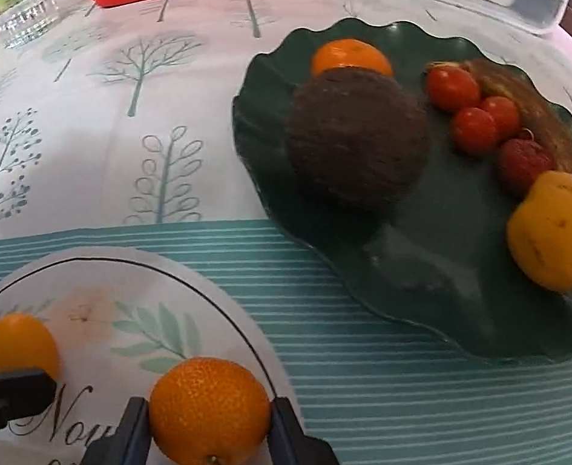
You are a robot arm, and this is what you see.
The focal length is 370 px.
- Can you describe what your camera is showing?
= My gripper is at a small orange on a table with a printed cloth, near a dark green dish holding assorted produce.
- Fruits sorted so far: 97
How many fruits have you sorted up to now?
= I have sorted 97 fruits so far.
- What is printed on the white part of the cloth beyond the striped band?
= It has outlines of trees and leafy sprigs printed on it.
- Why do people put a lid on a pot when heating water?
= A lid keeps heat in, so the water boils sooner.
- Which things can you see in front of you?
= Oranges, small red tomatoes, other fruit, a green dish, a patterned tablecloth
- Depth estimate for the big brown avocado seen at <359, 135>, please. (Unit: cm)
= 13.1
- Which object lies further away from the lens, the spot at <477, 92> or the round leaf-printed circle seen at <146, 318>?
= spot at <477, 92>
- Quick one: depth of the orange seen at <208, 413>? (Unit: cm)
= 9.3
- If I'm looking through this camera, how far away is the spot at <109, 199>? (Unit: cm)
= 18.1
